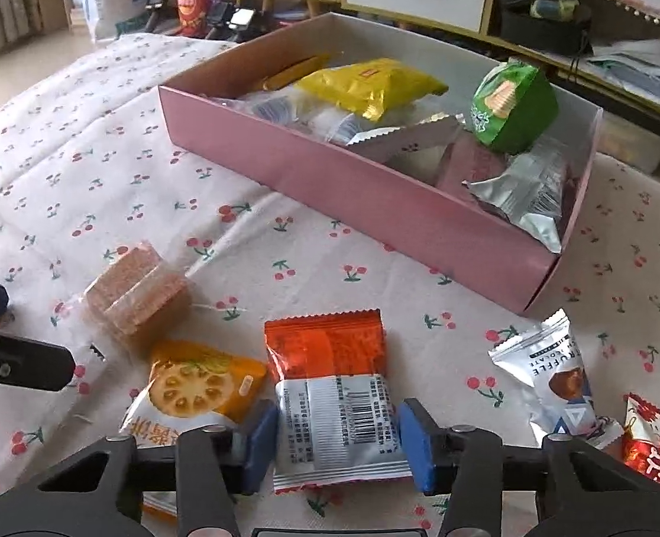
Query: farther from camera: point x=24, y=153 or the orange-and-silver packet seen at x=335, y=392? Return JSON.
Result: {"answer": "point x=24, y=153"}
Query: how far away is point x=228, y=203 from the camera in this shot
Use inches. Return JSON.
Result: {"answer_in": 9}
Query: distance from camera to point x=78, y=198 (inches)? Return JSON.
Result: {"answer_in": 10}
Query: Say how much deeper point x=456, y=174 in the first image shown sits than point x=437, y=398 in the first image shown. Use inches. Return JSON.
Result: {"answer_in": 2}
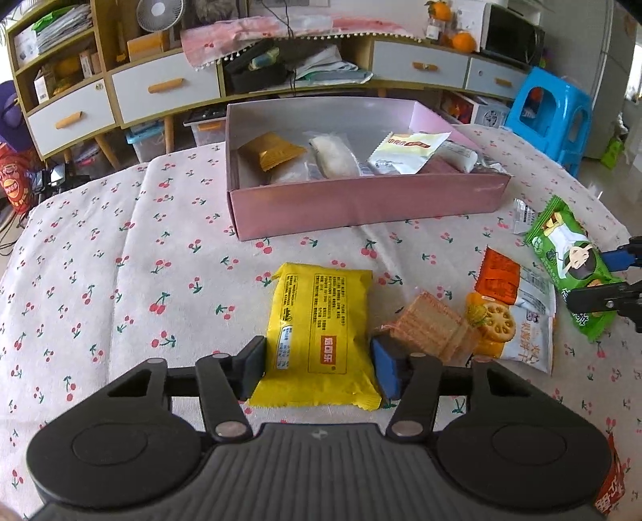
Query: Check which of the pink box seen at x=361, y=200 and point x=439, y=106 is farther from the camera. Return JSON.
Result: {"answer": "point x=439, y=106"}
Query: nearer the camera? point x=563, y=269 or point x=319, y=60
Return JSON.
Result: {"answer": "point x=563, y=269"}
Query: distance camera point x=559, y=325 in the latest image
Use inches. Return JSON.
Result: {"answer_in": 7}
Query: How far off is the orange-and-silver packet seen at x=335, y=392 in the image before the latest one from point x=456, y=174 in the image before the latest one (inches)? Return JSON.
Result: {"answer_in": 5}
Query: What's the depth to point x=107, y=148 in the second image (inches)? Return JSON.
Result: {"answer_in": 33}
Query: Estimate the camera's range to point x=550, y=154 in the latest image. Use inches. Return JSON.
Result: {"answer_in": 36}
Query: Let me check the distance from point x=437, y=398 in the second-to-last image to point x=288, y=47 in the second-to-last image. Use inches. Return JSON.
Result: {"answer_in": 12}
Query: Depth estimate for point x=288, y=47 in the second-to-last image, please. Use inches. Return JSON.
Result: {"answer_in": 13}
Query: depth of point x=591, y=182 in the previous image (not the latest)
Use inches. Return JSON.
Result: {"answer_in": 11}
